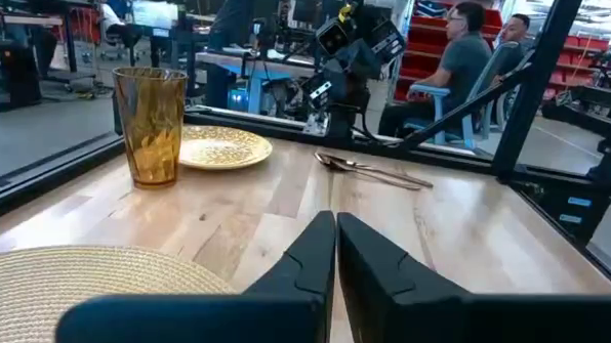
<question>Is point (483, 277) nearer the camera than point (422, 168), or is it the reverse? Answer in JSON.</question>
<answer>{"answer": "point (483, 277)"}</answer>
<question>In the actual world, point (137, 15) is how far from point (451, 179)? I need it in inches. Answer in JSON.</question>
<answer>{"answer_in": 170.9}</answer>
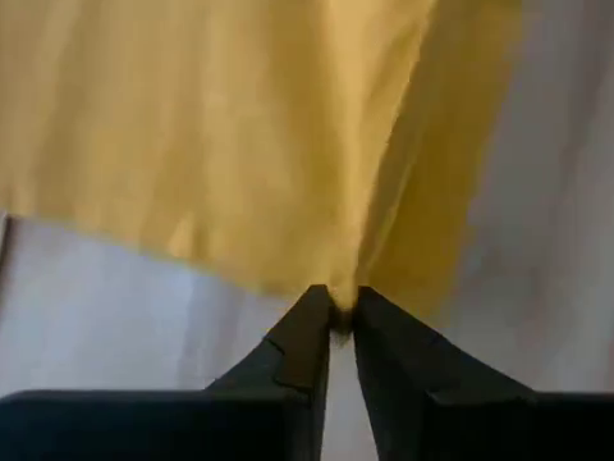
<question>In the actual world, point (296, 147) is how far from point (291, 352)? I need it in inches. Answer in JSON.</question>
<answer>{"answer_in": 3.2}</answer>
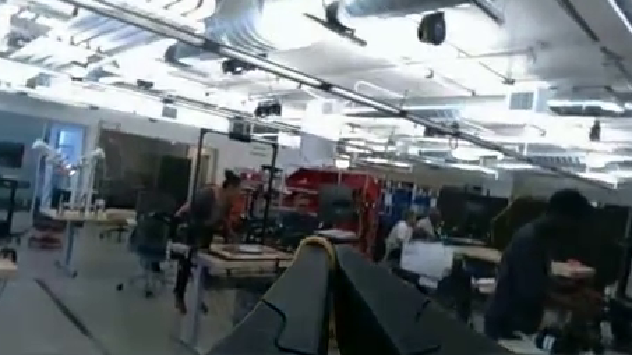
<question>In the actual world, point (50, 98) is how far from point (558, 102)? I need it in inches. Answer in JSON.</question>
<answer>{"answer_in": 206.2}</answer>
